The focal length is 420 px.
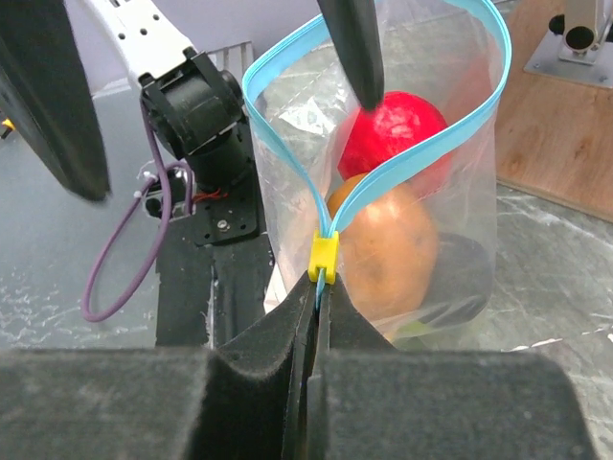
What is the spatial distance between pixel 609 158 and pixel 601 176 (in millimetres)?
27

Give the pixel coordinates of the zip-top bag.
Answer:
(474, 220)

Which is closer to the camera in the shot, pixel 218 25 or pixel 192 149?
pixel 192 149

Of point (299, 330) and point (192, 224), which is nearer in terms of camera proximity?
point (299, 330)

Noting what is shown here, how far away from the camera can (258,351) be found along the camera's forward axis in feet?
0.259

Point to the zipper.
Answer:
(404, 170)

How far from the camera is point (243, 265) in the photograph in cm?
42.8

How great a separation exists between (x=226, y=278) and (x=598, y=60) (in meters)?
0.496

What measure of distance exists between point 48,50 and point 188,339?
32.8 centimetres

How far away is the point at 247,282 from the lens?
41.5 centimetres

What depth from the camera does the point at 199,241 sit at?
17.81 inches

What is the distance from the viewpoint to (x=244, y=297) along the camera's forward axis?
40.6 cm

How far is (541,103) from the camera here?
0.449m

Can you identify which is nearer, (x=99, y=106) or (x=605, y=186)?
(x=605, y=186)

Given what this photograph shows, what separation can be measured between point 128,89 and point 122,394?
741 mm

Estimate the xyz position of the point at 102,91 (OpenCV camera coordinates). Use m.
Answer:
(-0.328, -0.224, 0.693)

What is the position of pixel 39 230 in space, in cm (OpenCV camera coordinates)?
(-32.5, 0.1, 53.0)

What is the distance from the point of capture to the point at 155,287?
17.09 inches

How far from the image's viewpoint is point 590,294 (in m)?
0.328
